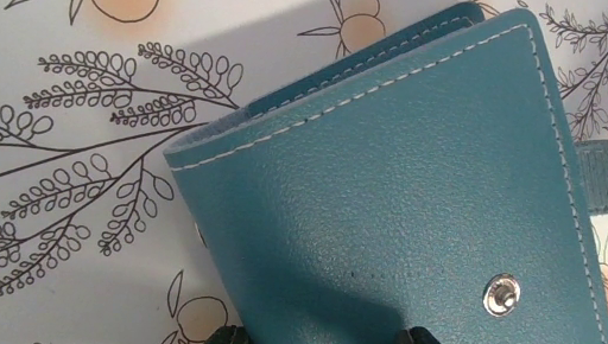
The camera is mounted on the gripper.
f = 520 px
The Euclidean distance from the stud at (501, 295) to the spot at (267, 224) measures 5.2 cm.
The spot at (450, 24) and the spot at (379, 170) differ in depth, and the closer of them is the spot at (379, 170).
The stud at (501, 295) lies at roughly 10.2 cm from the camera.
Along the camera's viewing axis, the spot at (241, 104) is 9.8 cm out.
